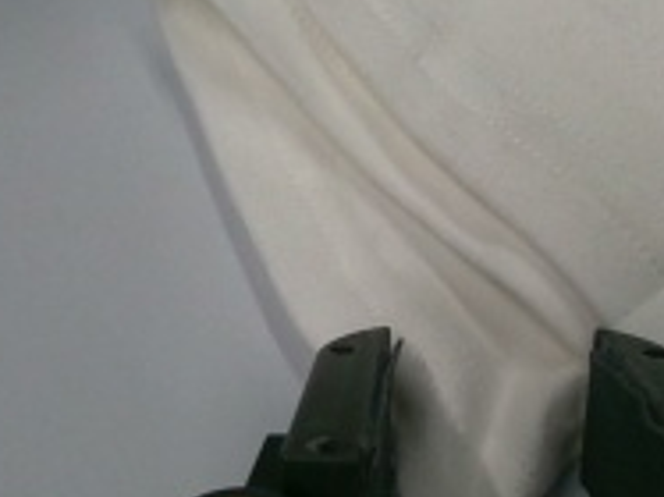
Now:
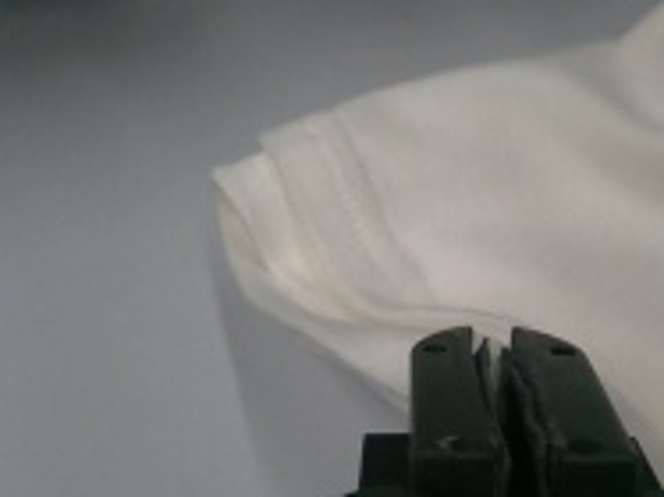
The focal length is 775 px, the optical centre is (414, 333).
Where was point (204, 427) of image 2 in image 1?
[67, 300]
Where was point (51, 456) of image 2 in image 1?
out of view
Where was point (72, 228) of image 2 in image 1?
out of view
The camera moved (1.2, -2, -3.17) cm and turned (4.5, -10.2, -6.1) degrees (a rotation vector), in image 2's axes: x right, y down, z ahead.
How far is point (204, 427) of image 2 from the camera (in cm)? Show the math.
In image 1: (67, 300)
Lens distortion: small
Corrected for the turn = (67, 300) rotated by (-4.5, 10.2, 6.1) degrees = (224, 334)
Shift in y = 334 - 427 = -93 px
Pixels from centre = 334 - 333 = 1 px
Depth = (focal length × move down - pixels from centre × move ahead) / shift = (775 × (-2) - 1 × (-3.17)) / (-93) = (-1550 - (-3.17)) / (-93) = -1546.83 / (-93) = 16.6 cm
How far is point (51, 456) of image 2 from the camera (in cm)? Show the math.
In image 1: out of view, so can't triangulate
Depth by eye ≈ 16.7 cm
